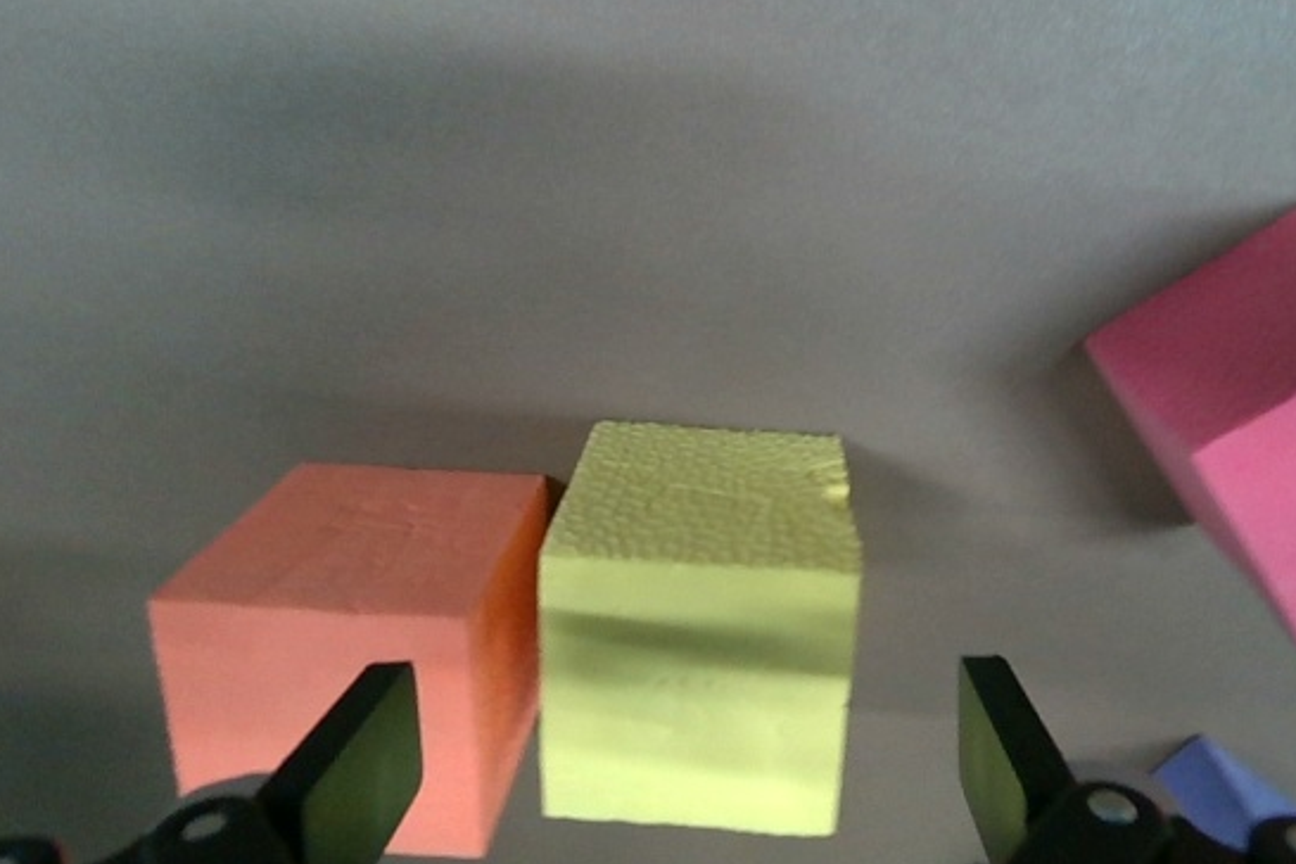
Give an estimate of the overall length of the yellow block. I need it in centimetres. Somewhere around 8.1cm.
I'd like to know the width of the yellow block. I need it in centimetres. Around 5.7cm, I'd say.
